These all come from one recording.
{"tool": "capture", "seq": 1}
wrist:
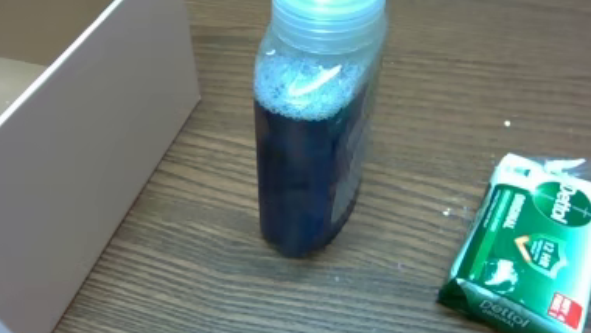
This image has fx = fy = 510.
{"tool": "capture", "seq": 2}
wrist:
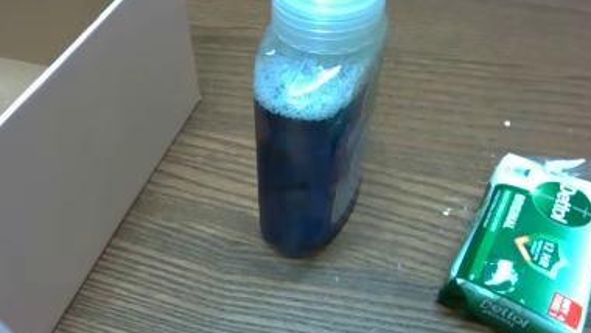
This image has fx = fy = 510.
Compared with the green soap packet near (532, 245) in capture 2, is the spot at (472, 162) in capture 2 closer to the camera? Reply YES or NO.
NO

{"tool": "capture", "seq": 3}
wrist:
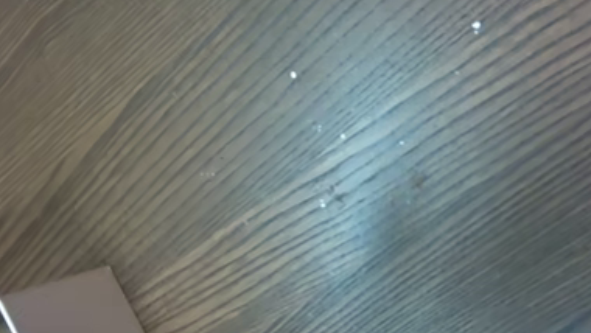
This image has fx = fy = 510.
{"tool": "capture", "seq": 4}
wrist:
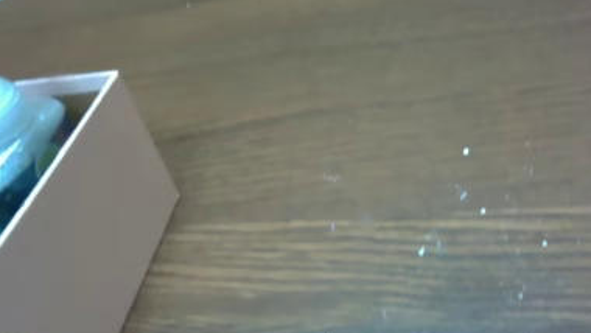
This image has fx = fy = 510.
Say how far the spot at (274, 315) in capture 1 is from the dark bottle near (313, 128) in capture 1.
9.9 cm

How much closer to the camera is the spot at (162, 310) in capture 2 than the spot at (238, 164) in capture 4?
13.9 cm

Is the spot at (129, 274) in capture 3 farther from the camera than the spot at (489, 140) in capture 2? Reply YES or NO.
YES

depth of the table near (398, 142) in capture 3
32.0 cm

